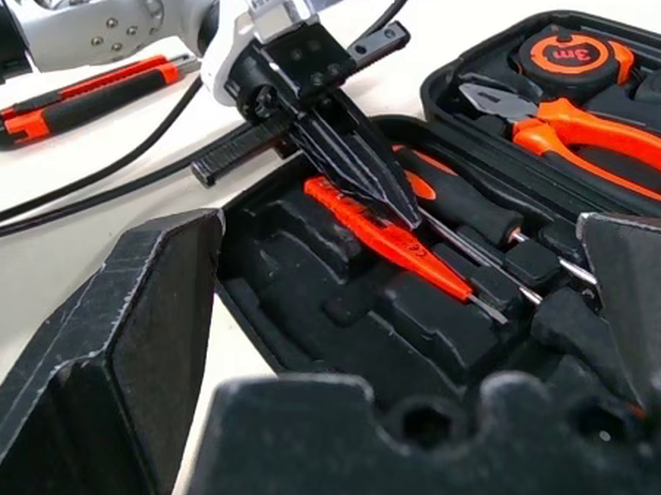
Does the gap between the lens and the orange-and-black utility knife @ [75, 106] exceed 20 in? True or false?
False.
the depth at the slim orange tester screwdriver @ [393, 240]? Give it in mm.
252 mm.
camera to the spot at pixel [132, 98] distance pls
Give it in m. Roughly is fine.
0.40 m.
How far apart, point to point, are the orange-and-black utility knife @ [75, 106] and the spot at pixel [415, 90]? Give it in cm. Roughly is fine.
22 cm.
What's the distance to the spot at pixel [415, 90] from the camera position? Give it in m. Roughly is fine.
0.35 m.
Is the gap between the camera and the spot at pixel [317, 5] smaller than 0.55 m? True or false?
True.
